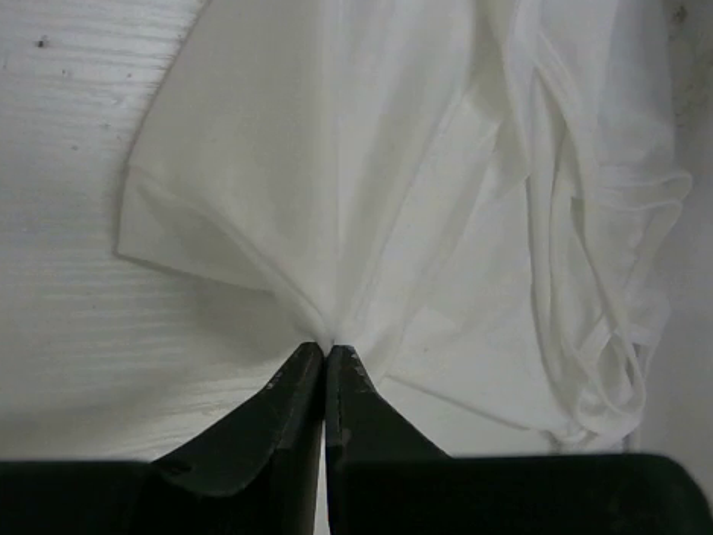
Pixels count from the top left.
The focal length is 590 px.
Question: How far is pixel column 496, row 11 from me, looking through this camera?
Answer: 0.212 m.

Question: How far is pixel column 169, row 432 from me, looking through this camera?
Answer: 0.174 m.

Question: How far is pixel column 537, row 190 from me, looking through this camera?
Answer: 0.239 m.

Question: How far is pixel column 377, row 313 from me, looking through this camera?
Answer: 0.201 m.

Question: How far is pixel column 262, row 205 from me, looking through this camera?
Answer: 0.175 m.

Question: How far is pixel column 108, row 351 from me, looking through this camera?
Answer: 0.164 m.

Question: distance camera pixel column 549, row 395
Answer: 0.249 m.

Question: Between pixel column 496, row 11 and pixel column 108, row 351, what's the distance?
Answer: 0.171 m.

